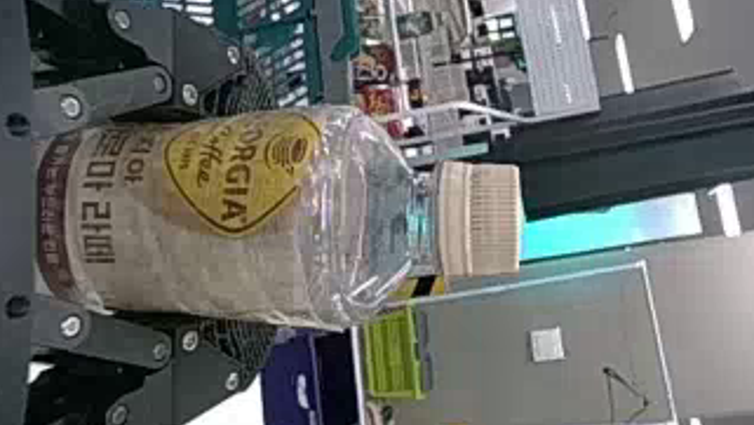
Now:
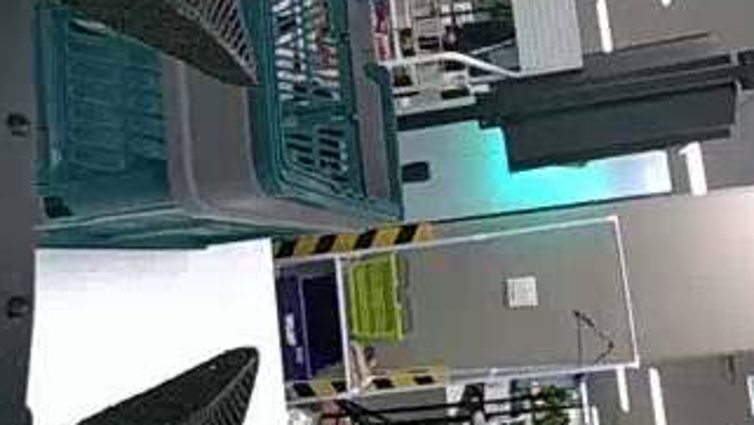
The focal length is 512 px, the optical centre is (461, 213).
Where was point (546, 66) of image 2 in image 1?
[560, 111]
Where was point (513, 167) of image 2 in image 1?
[531, 216]
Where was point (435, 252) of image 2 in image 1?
[453, 305]
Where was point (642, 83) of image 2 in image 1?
[663, 125]
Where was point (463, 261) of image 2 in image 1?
[484, 314]
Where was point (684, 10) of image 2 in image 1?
[705, 46]
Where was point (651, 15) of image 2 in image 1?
[672, 52]
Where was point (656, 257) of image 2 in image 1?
[690, 305]
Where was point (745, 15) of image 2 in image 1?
out of view
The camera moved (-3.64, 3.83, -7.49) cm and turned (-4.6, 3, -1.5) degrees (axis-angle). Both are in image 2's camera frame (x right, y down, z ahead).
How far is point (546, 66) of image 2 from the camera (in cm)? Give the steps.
Same point in image 1: (560, 111)
Lens distortion: small
Corrected for the turn = (560, 111) rotated by (4.6, -3, 1.5) degrees = (537, 71)
Parallax in x = 537 - 546 = -9 px, too small to triangulate
Depth: about 159.9 cm
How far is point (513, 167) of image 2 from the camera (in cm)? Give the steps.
Same point in image 1: (531, 216)
Lens distortion: small
Corrected for the turn = (531, 216) rotated by (4.6, -3, 1.5) degrees = (504, 176)
Parallax in x = 504 - 513 = -9 px, too small to triangulate
Depth: about 166.6 cm
